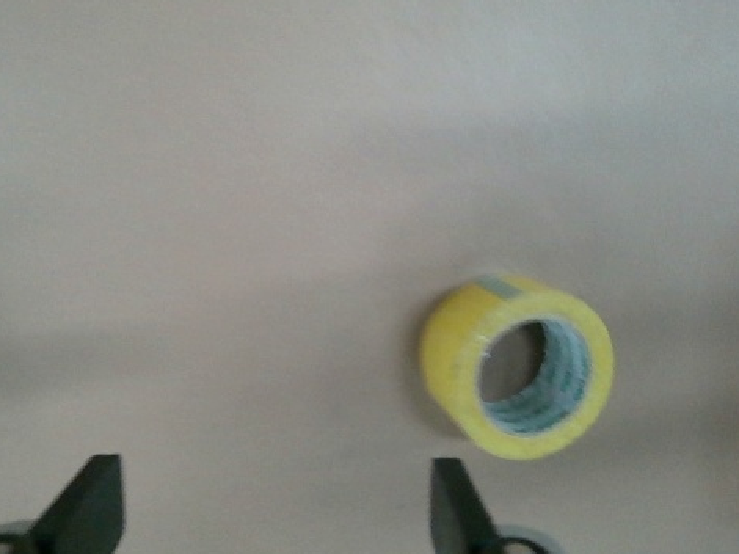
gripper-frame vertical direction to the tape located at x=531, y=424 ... down
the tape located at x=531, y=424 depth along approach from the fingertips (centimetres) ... 21.9
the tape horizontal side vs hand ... right
